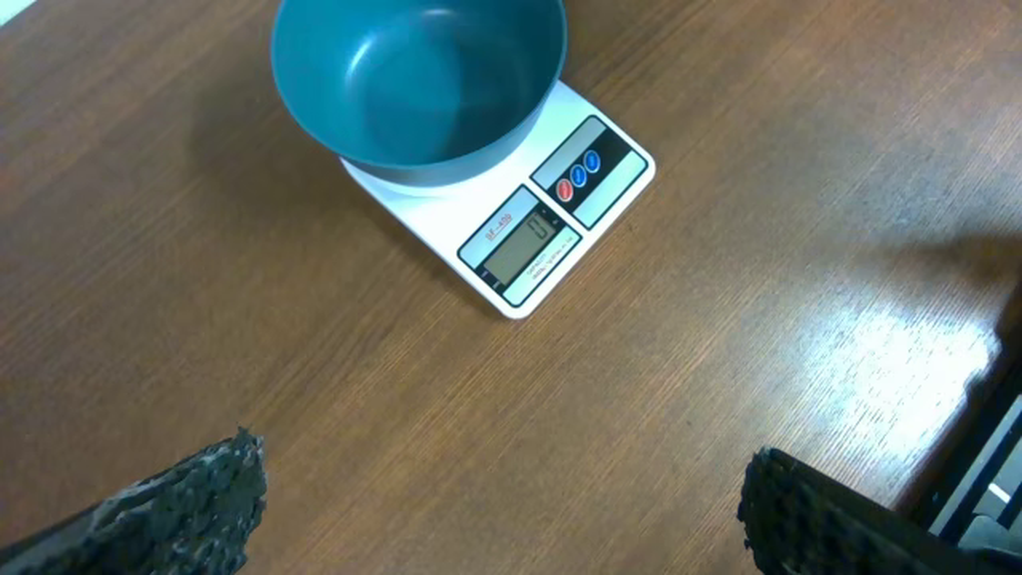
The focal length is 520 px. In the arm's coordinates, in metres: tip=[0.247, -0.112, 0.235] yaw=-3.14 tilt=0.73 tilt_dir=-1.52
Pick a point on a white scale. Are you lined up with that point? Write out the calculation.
White scale: at (513, 222)
Spot straight below the gripper: (525, 446)
Gap right in the image ≈ -0.008 m
Gap up in the image ≈ 0.144 m
Image right, in the arm's axes = (cos(yaw), sin(yaw)) = (cos(-3.14), sin(-3.14)) = (-1.000, -0.002)
Image up, in the arm's axes = (-sin(yaw), cos(yaw)) = (0.002, -1.000)
Move = gap right × image right + gap up × image up = -0.008 × (-1.000, -0.002) + 0.144 × (0.002, -1.000) = (0.008, -0.144) m
Goal = tip + move = (0.247, -0.112) + (0.008, -0.144) = (0.255, -0.256) m
Distance to move = √(0.008² + (-0.144)²) = 0.144 m
Lined up (within 0.02 m)? 0.144 ≥ 0.02, so no
